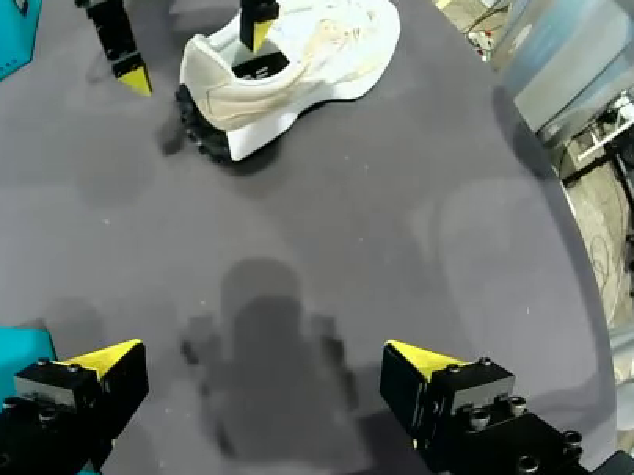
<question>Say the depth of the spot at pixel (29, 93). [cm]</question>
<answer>around 29.5cm</answer>
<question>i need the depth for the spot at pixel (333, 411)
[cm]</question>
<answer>around 26.8cm</answer>
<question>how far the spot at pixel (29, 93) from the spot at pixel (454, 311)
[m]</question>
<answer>around 0.595m</answer>
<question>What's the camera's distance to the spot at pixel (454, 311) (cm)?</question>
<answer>around 30.7cm</answer>
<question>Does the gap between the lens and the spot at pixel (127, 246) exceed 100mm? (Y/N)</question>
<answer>Y</answer>
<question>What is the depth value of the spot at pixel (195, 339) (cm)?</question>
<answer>around 26.5cm</answer>
